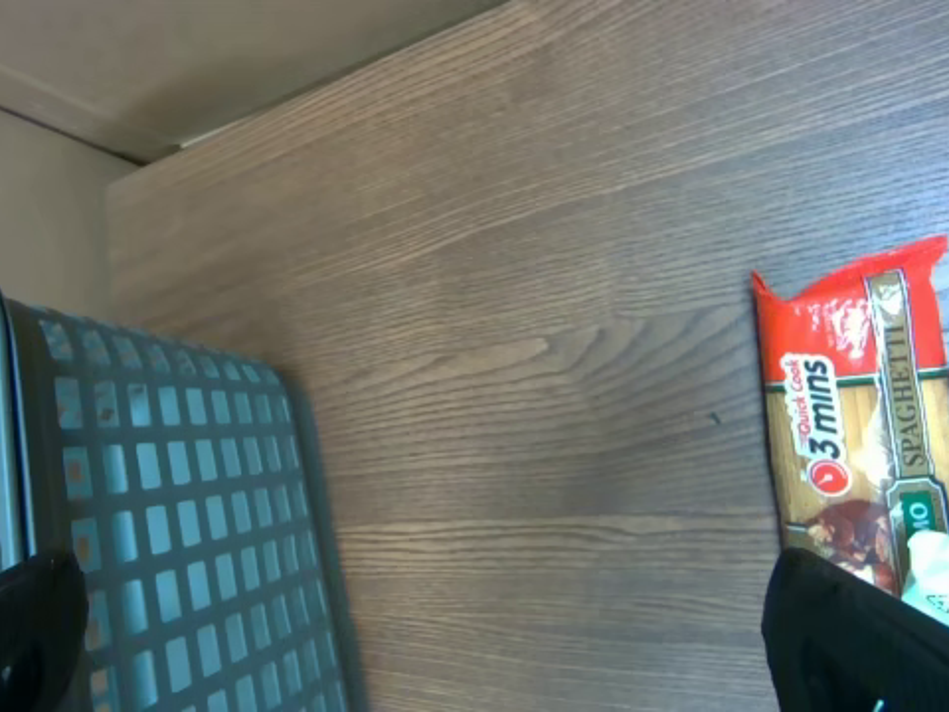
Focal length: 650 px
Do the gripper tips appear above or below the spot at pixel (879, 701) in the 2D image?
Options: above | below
above
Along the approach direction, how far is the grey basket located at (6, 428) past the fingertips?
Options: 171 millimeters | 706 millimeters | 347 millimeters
171 millimeters
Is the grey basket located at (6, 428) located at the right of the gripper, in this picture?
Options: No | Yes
No
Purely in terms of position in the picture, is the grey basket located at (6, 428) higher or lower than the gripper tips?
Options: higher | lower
higher
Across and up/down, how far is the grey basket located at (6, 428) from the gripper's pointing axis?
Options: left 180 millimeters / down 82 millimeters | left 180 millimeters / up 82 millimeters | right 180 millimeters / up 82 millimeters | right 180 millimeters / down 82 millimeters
left 180 millimeters / down 82 millimeters
